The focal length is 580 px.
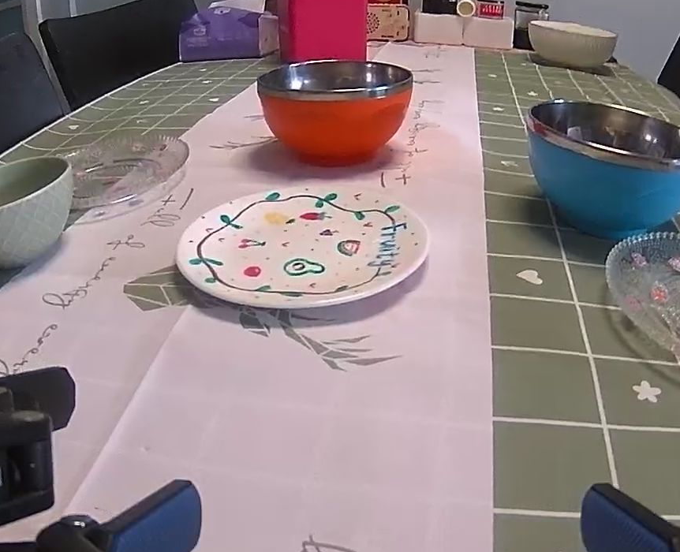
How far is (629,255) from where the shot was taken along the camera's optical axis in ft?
1.06

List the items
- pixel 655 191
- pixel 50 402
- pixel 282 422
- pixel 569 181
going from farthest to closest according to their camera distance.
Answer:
pixel 569 181 → pixel 655 191 → pixel 282 422 → pixel 50 402

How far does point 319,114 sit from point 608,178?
21.1 cm

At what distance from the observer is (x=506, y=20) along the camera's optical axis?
3.296 ft

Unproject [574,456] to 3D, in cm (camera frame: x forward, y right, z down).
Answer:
(21.0, 9.1, 6.9)

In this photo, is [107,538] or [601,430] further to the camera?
[601,430]

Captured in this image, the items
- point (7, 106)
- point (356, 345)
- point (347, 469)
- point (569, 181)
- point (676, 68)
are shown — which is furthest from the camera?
point (676, 68)

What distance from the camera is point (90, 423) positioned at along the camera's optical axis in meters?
0.23

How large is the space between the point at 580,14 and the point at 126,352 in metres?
1.11

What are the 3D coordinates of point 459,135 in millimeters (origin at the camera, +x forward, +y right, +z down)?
(543, 111, -135)

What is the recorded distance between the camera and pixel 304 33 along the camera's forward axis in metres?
0.81

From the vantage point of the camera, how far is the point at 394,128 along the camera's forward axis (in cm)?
46.3

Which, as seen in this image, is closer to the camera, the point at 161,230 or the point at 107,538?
the point at 107,538

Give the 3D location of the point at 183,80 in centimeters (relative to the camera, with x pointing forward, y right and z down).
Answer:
(80.6, -22.8, -28.7)

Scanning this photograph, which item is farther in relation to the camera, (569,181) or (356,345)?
(569,181)

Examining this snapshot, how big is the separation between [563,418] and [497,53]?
0.89 meters

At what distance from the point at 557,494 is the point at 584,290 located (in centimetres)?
15.1

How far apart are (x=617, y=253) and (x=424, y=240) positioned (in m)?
0.11

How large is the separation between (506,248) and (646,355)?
0.12 meters

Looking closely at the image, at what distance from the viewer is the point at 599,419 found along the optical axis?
0.23 metres

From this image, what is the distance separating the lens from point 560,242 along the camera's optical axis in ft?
1.19

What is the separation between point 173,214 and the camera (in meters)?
0.41

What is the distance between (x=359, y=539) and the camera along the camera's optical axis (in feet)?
0.60
